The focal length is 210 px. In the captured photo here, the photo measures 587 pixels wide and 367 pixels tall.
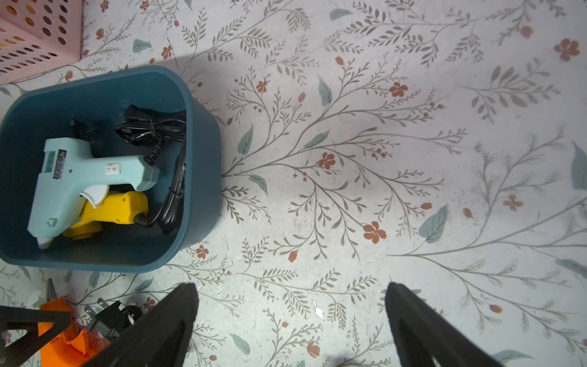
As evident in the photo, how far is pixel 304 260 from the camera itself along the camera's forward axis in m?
0.20

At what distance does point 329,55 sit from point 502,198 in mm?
196

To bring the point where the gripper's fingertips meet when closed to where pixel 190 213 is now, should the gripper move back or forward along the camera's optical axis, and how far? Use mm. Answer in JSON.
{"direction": "forward", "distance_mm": 66}

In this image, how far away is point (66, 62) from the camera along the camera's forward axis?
0.30 meters

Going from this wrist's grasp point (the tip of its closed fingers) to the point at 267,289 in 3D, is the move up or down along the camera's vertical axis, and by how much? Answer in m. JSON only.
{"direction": "down", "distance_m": 0.053}

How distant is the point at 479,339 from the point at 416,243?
0.08 metres

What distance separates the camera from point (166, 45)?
0.27 m

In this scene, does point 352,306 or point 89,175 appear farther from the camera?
point 89,175

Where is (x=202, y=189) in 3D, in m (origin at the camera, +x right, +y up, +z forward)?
(-0.077, -0.008, 0.179)

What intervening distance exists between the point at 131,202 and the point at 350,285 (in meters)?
0.24

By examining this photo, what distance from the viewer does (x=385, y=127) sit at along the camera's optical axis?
0.20m

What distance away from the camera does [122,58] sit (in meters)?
0.28

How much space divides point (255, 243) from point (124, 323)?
0.16 m

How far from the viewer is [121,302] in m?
0.25

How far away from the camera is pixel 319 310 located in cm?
19.4

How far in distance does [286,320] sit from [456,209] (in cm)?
18.2

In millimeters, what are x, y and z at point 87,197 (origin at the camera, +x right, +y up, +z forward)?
(-215, -18, 216)

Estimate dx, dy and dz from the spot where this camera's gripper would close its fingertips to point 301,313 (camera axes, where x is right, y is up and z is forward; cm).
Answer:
(0.9, -6.9, 10.3)

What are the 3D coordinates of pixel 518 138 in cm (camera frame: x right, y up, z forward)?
(18.9, 3.2, 17.0)

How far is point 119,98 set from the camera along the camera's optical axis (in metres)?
0.22

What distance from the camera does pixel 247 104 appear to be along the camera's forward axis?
0.23 m

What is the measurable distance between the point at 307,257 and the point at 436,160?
0.472 ft

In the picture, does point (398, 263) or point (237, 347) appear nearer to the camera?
point (398, 263)

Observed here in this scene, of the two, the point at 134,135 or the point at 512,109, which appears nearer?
the point at 512,109

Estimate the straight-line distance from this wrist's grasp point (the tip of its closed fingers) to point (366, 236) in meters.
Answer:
0.12

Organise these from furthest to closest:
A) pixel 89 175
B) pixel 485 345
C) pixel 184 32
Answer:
pixel 184 32 > pixel 89 175 > pixel 485 345

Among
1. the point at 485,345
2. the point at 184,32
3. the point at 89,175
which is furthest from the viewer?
the point at 184,32
